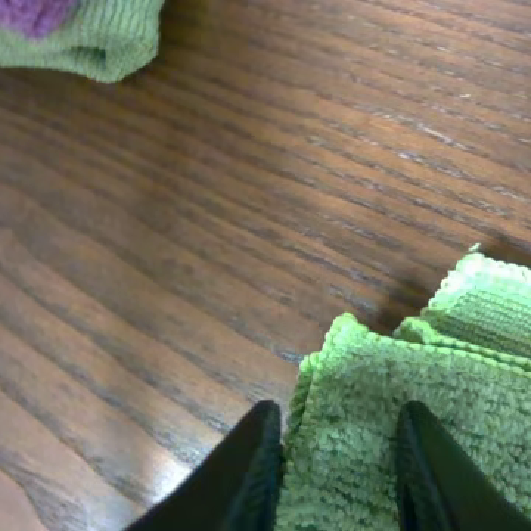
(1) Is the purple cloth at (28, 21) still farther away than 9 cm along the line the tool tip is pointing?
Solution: Nope
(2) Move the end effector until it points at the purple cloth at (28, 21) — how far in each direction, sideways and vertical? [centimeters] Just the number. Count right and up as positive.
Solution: (-6.6, 7.6)
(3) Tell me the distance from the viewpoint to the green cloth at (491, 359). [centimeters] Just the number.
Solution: 9.7
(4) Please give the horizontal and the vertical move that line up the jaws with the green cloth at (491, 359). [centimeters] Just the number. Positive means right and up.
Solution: (3.1, 1.3)
